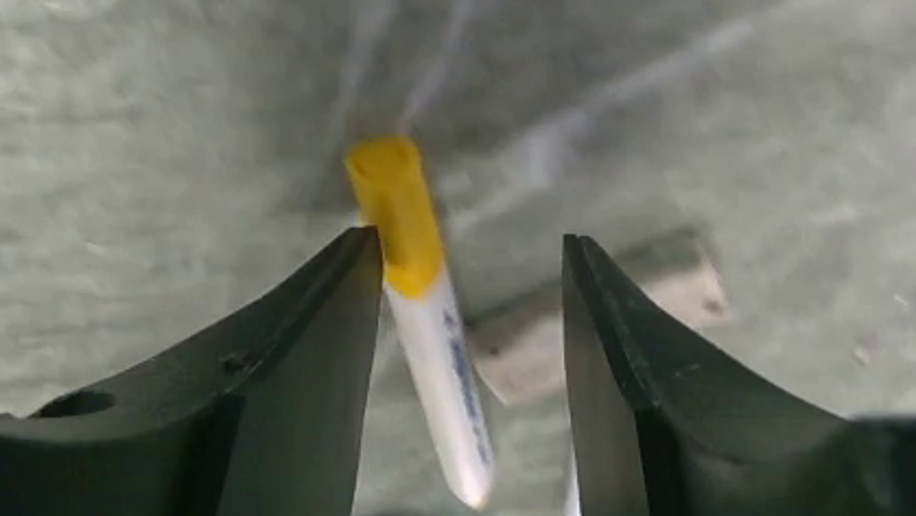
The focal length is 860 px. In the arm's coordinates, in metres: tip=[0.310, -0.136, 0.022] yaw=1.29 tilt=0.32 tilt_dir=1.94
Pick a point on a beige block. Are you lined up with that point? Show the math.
Beige block: pixel (683, 283)
Going straight down, the gripper lands at: (453, 192)
Error right in the picture ≈ 0.046 m
Error up in the picture ≈ -0.025 m
Picture right, in the arm's axes = (cos(yaw), sin(yaw)) = (cos(1.29), sin(1.29)) = (0.277, 0.961)
Picture up, in the arm's axes = (-sin(yaw), cos(yaw)) = (-0.961, 0.277)
Move = error right * picture right + error up * picture up = 0.046 * (0.277, 0.961) + (-0.025) * (-0.961, 0.277) = (0.037, 0.037) m
Target = tip + move = (0.310, -0.136) + (0.037, 0.037) = (0.347, -0.099) m
Length of the move = sqrt(0.037^2 + 0.037^2) = 0.052 m
Lined up (within 0.02 m)? 0.052 >= 0.02, so no
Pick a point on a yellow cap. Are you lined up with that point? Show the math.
Yellow cap: pixel (394, 210)
Going straight down, the gripper lands at: (453, 192)
Error right in the picture ≈ -0.012 m
Error up in the picture ≈ 0.006 m, after correcting for the viewing angle (in raw pixels, the point is below the landing spot)
Picture right, in the arm's axes = (cos(yaw), sin(yaw)) = (cos(1.29), sin(1.29)) = (0.277, 0.961)
Picture up, in the arm's axes = (-sin(yaw), cos(yaw)) = (-0.961, 0.277)
Move = error right * picture right + error up * picture up = -0.012 * (0.277, 0.961) + 0.006 * (-0.961, 0.277) = (-0.009, -0.010) m
Target = tip + move = (0.310, -0.136) + (-0.009, -0.010) = (0.301, -0.146) m
Length of the move = sqrt((-0.009)^2 + (-0.010)^2) = 0.013 m
Lined up (within 0.02 m)? 0.013 < 0.02, so yes
